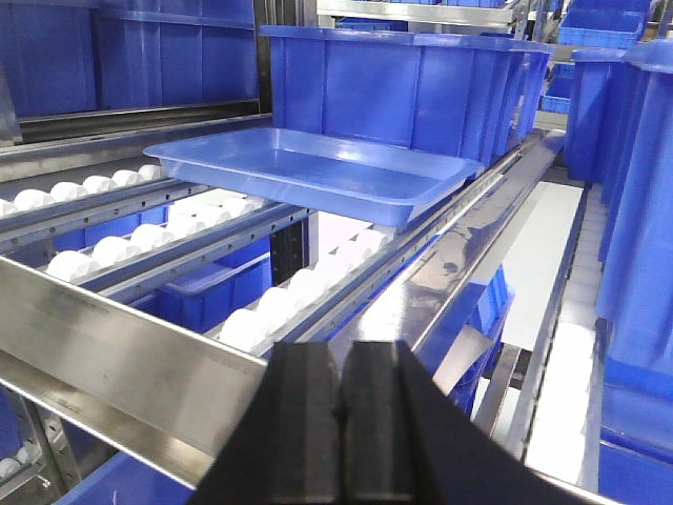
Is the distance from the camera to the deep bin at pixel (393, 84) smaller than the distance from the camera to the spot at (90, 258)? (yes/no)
no
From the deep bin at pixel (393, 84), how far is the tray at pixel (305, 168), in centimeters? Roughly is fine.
16cm
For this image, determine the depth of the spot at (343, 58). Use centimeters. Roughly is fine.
70cm
